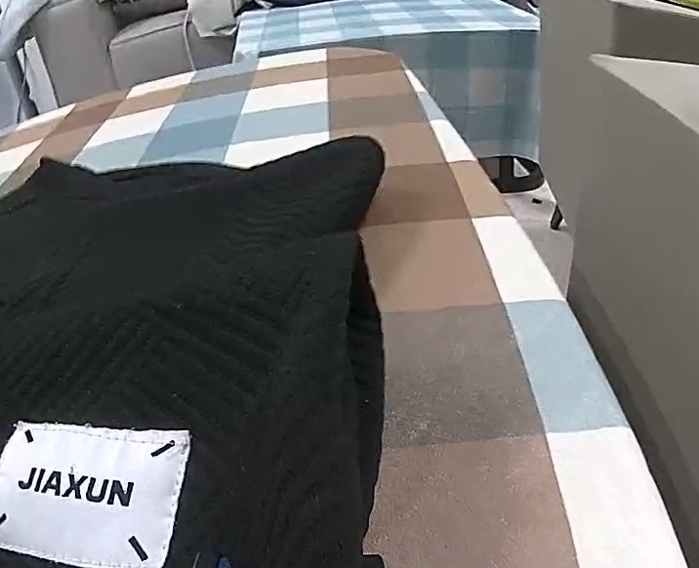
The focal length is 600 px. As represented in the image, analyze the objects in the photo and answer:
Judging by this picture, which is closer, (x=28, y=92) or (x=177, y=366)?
(x=177, y=366)

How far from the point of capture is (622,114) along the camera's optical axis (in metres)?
0.32

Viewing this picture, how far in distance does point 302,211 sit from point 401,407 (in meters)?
0.10

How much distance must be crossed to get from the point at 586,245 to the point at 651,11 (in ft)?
1.31

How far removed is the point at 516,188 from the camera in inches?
51.34

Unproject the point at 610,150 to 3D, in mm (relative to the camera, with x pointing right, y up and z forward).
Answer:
(161, 89, 342)

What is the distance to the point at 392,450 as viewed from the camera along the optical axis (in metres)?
0.18

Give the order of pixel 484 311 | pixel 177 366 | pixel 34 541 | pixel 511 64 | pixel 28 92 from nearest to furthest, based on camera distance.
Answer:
pixel 34 541 → pixel 177 366 → pixel 484 311 → pixel 511 64 → pixel 28 92

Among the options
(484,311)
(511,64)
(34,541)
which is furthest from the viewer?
(511,64)

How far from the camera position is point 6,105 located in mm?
1940

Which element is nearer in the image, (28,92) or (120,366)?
(120,366)

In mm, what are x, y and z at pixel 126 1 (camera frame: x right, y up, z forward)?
(-687, 979, 1735)

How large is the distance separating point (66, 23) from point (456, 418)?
6.172 ft

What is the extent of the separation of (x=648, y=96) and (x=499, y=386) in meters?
0.20

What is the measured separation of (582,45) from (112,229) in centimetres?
72.3

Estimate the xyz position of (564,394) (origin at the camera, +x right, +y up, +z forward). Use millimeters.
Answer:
(74, -35, 194)

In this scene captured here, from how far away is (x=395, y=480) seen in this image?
17.1 centimetres

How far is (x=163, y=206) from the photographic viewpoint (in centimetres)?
27.6

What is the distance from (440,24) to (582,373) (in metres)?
1.10

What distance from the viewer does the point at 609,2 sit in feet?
2.00

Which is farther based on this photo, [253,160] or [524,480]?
[253,160]

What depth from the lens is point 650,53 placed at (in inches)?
24.50

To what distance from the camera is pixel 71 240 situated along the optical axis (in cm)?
27.6
